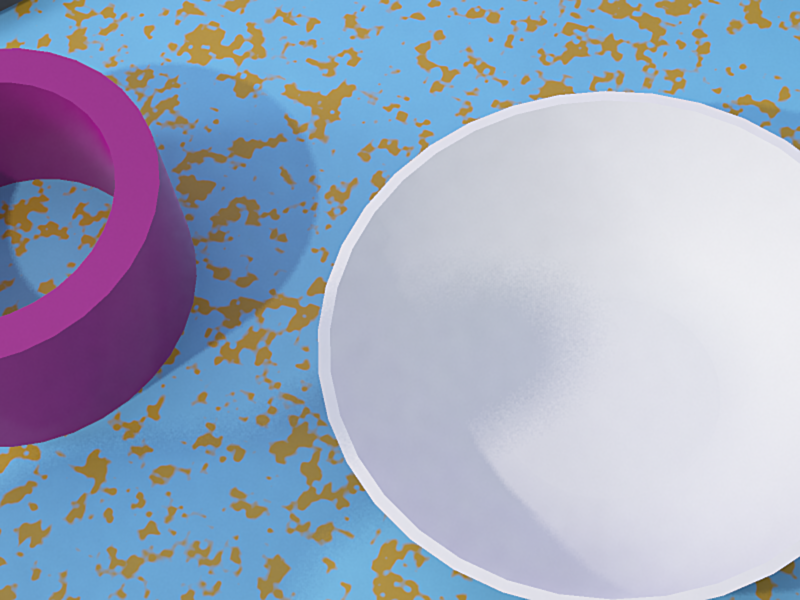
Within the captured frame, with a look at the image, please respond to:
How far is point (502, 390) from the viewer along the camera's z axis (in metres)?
0.44

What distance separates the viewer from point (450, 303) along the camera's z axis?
0.45 m

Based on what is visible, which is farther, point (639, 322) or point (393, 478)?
point (639, 322)

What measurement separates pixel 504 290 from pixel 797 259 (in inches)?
3.10

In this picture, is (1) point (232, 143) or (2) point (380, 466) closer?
(2) point (380, 466)

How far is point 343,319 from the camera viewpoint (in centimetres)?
41.9

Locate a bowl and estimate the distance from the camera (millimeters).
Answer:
[579,349], 444 millimeters

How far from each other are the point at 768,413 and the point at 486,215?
0.09 meters

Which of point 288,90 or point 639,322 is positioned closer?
point 639,322

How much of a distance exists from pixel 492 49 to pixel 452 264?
0.285 feet

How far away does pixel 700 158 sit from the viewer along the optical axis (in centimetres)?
44.0

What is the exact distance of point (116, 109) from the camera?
443 mm

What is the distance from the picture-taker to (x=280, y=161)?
19.22 inches

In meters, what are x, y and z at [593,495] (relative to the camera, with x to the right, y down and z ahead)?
(0.050, 0.050, 0.423)

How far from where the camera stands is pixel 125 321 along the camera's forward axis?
429mm

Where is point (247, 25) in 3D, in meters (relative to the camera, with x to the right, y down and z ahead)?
(-0.048, -0.086, 0.515)

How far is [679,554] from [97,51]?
24.3cm

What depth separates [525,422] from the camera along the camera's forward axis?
0.43m
